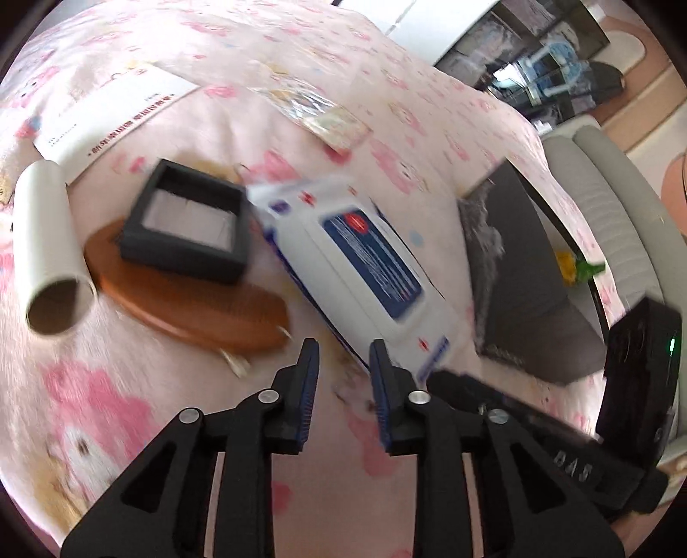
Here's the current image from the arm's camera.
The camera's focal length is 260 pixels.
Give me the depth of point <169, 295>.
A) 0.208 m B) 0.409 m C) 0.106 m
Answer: C) 0.106 m
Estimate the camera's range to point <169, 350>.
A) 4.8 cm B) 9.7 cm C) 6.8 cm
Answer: B) 9.7 cm
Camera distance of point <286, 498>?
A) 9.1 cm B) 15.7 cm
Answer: A) 9.1 cm
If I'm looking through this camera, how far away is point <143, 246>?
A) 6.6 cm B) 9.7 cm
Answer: B) 9.7 cm
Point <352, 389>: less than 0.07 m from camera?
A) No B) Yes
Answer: A) No
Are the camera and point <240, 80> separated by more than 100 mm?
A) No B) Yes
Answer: B) Yes
